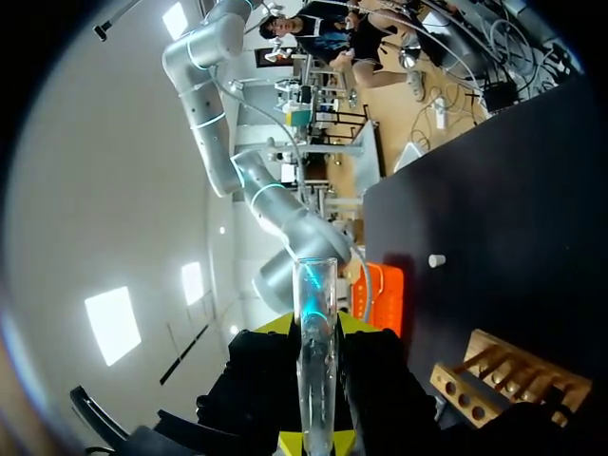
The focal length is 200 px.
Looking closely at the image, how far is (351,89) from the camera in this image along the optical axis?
2.631 m

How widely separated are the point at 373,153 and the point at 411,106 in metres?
0.725

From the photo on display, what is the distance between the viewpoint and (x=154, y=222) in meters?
1.828

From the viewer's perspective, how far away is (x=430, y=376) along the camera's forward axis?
0.297m

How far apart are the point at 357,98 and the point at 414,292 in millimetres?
3014

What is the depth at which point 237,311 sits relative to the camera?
15.641ft

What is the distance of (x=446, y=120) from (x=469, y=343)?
1.372 m

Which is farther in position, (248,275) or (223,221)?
(248,275)

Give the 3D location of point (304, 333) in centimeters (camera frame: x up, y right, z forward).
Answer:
(-5.1, -0.5, 9.9)

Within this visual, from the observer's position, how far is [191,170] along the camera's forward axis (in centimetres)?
276.4

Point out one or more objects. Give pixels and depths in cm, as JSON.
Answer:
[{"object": "tube", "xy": [315, 361], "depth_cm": 9.6}]

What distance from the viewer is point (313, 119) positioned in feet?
6.991

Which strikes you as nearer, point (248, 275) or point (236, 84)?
point (236, 84)

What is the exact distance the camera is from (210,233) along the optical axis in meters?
3.442

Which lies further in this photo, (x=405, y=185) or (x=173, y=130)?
(x=173, y=130)

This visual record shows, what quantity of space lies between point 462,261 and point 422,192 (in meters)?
0.166

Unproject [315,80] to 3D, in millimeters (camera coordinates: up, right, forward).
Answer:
(3999, 38, 3966)

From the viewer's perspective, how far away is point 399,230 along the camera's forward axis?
0.465m
